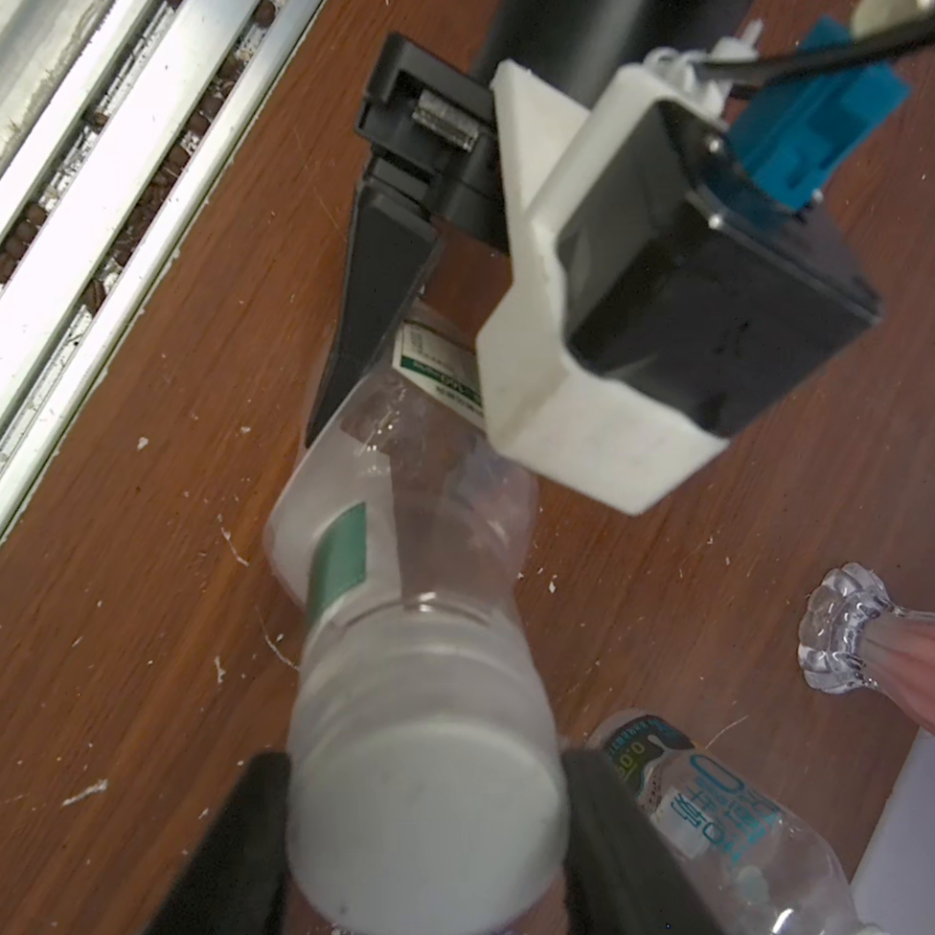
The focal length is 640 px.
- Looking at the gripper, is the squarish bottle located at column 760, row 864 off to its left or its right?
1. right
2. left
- 1
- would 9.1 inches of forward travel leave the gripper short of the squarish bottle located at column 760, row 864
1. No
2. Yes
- 1
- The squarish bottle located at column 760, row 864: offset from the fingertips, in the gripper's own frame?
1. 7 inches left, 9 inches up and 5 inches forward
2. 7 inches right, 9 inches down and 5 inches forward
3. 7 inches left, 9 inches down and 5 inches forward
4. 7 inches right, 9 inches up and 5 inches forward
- 2
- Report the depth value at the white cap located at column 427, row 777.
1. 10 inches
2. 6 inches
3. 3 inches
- 3
